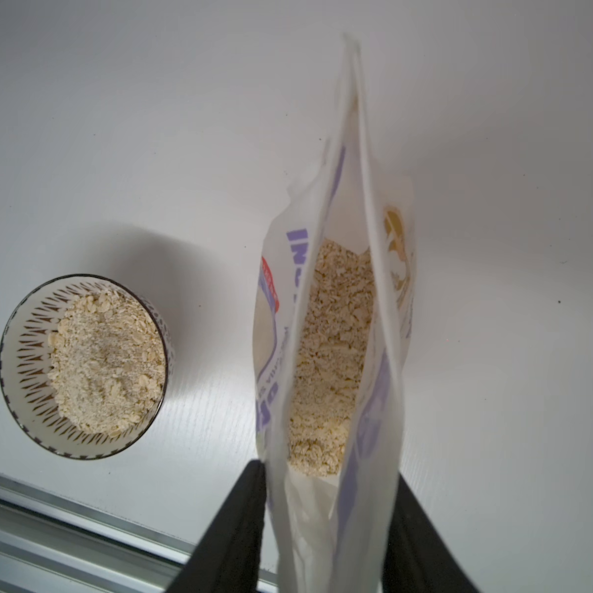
> Lateral offset, tool tip to the breakfast bowl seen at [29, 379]?
(A) left: 209 millimeters
(B) right: 209 millimeters
(A) left: 209 millimeters
> Ignoring left-right and up-down, how far ahead of the fingers along the gripper's axis is the breakfast bowl?
(A) 120 millimeters
(B) 43 millimeters
(C) 72 millimeters
(A) 120 millimeters
